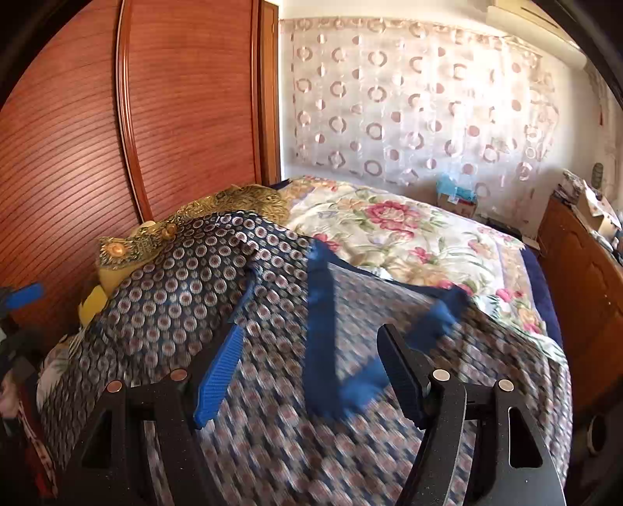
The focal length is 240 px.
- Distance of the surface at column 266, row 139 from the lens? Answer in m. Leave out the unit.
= 0.924
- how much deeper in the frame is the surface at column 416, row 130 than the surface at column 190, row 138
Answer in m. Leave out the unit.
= 0.761
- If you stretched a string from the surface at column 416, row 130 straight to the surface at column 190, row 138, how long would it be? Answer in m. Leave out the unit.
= 1.417
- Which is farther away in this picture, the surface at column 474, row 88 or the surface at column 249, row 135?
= surface at column 474, row 88
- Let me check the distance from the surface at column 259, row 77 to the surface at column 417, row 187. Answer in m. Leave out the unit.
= 1.293
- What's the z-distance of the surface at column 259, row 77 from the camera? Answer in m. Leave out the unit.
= 0.745
